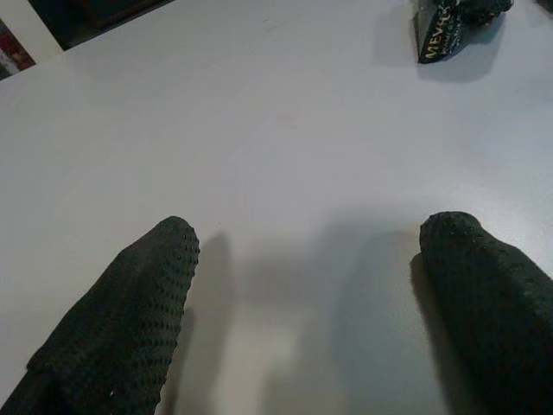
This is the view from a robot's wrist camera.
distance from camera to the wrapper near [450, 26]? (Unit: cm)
15.8 centimeters

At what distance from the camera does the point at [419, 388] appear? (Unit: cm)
8.3 centimeters

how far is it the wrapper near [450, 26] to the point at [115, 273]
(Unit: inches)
6.7 inches

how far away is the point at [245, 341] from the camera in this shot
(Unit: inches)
3.9 inches

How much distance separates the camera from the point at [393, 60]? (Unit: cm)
17.7 centimeters

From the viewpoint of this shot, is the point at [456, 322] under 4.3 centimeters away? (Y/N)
N

